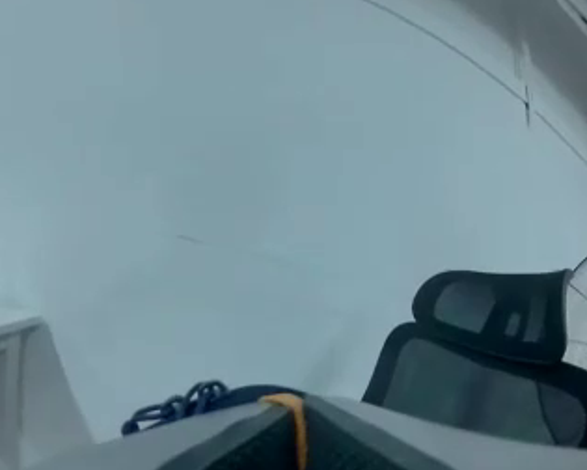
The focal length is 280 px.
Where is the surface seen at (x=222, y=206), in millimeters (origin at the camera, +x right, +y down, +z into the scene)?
(-191, -80, 752)

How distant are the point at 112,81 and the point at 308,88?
59.5 centimetres

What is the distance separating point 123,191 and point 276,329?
56.5 centimetres

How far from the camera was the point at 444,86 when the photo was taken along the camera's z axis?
985 mm

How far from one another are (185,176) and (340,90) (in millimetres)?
556

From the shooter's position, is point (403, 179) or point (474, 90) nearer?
point (403, 179)

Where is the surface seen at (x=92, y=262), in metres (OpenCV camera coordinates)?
(-0.538, 0.063, 0.659)

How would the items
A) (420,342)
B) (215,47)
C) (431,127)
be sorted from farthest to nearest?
(431,127) → (215,47) → (420,342)

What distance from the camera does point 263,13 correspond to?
2.760 ft

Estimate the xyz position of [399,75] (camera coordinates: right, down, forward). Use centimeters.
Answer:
(38.3, -59.0, 93.6)

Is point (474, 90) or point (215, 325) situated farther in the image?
point (474, 90)

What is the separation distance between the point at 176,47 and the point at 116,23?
0.247 meters

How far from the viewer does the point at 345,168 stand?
0.844 m

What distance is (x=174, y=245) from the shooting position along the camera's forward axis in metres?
0.714

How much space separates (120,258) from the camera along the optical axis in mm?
678

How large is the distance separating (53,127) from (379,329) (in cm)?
115.7

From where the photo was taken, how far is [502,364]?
0.372m

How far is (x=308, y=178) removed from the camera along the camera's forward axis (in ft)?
2.671

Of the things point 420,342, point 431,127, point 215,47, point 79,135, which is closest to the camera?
point 420,342

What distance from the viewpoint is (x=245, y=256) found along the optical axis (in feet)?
2.465

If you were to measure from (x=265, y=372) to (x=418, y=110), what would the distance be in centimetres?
100.9

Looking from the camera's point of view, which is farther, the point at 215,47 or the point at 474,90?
the point at 474,90

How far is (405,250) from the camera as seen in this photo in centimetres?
86.5
